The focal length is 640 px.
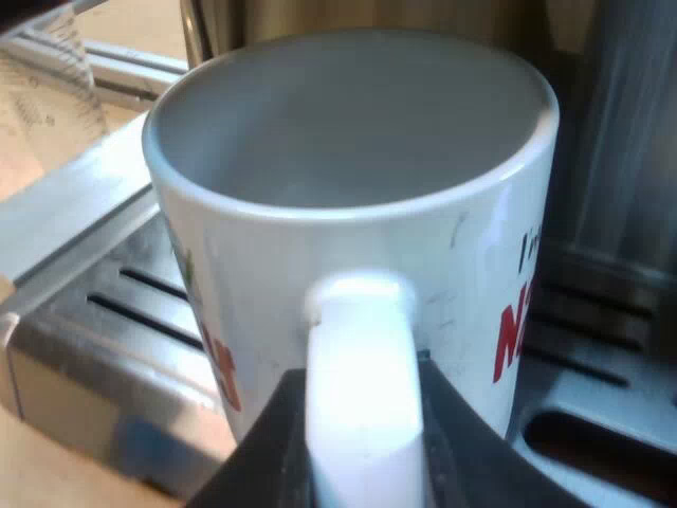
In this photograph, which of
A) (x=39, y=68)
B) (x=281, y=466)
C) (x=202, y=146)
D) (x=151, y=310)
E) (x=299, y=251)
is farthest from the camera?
(x=39, y=68)

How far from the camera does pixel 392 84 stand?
159mm

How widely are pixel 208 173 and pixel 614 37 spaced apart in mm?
115

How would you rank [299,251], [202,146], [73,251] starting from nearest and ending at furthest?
[299,251]
[202,146]
[73,251]

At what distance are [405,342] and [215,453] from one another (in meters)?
0.109

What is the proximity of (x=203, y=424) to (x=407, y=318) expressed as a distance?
0.107m

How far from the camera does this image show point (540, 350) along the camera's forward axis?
20.4 cm

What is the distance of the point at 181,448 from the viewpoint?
192 mm

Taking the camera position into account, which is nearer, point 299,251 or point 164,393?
point 299,251

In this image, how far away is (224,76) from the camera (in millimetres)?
151

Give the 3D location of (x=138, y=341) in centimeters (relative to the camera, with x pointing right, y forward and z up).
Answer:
(-7.0, 21.7, -2.5)

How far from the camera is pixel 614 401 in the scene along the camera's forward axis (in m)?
0.188

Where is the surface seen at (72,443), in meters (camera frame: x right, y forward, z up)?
(-0.100, 0.237, -0.065)

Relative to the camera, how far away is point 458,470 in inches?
2.86

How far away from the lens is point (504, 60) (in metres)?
0.147

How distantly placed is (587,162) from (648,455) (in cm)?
8.9

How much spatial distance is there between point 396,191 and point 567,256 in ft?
0.289

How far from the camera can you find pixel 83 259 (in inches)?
9.99

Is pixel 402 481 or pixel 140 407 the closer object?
pixel 402 481

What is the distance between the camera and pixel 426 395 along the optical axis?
0.300ft

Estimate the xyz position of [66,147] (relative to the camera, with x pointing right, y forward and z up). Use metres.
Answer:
(-0.148, 0.343, 0.062)

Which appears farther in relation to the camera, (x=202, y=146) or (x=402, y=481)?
(x=202, y=146)

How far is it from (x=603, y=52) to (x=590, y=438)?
108 millimetres
